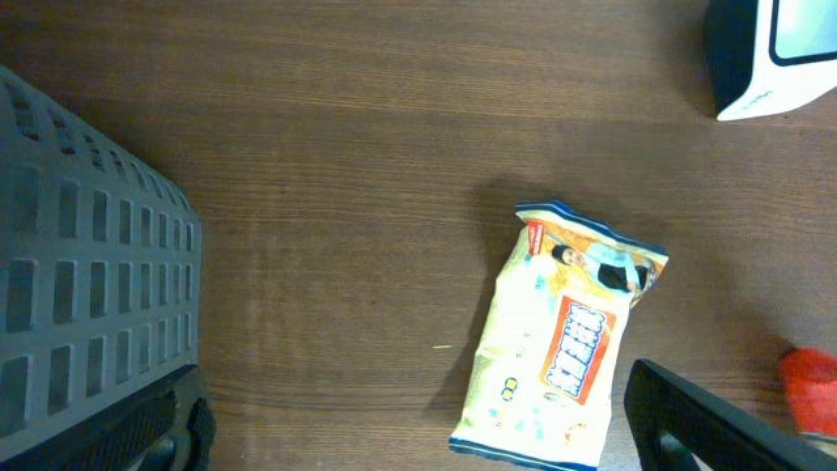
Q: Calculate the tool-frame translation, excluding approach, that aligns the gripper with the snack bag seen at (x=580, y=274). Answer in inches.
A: right by 5.0 and down by 4.1
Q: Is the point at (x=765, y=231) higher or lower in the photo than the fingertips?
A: higher
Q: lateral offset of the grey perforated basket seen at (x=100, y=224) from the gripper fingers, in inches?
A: left by 6.0
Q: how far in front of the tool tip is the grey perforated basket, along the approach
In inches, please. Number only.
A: 4.4
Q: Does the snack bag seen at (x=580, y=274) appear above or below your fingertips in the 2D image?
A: above
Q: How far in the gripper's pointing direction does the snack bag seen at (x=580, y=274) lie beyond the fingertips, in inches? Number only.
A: 8.7
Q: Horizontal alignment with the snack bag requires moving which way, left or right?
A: right
